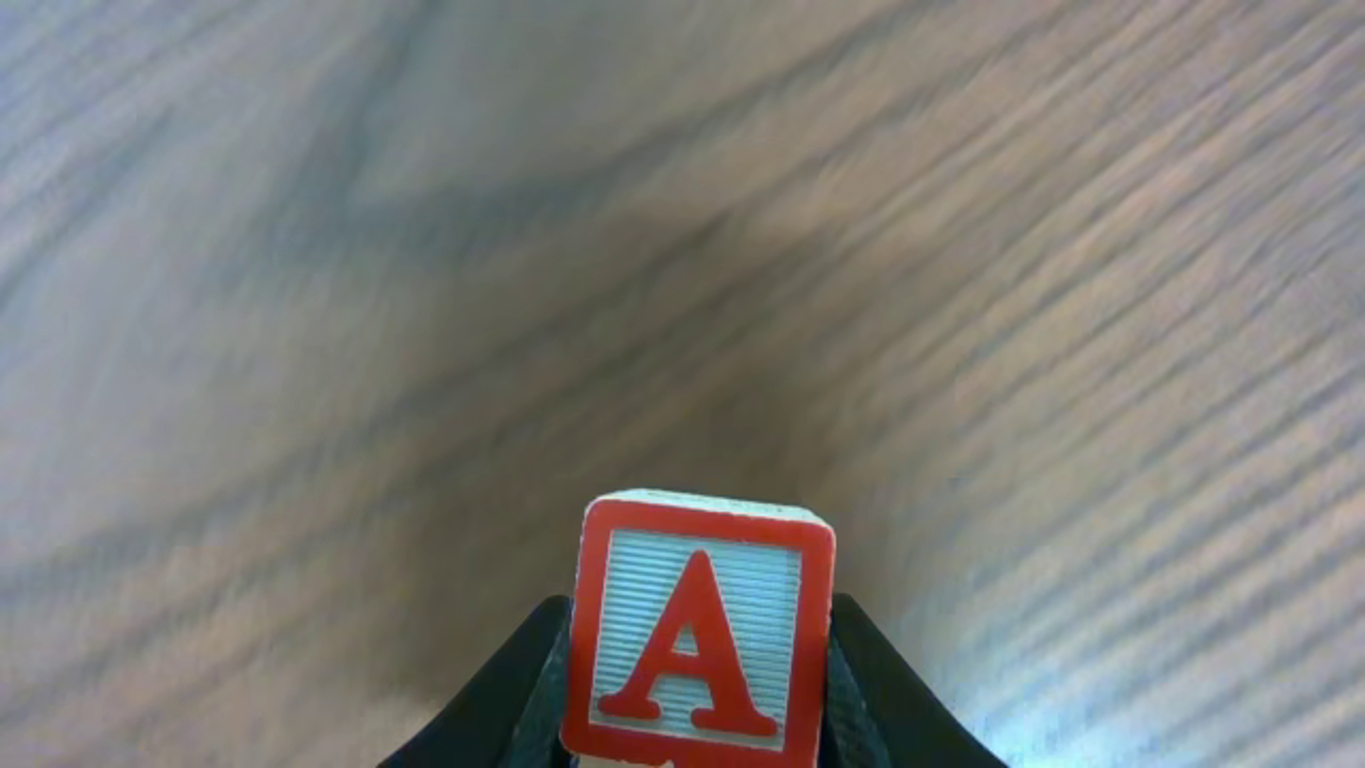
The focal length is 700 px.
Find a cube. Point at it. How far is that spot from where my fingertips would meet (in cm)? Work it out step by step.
Where the fingertips would meet: at (681, 630), depth ~ 9.5 cm
Cube: at (698, 630), depth ~ 7.8 cm
Forward = object depth - fingertip depth = 7.8 - 9.5 = -1.7 cm
Right of the fingertips ~ 0.2 cm
Down from the fingertips ~ -0.6 cm
Total distance = sqrt(forward**2 + right**2 + down**2) = sqrt((-1.7)**2 + 0.2**2 + (-0.6)**2) = 1.8 cm
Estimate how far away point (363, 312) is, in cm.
12.4
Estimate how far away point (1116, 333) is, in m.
0.11
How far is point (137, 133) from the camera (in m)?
0.14
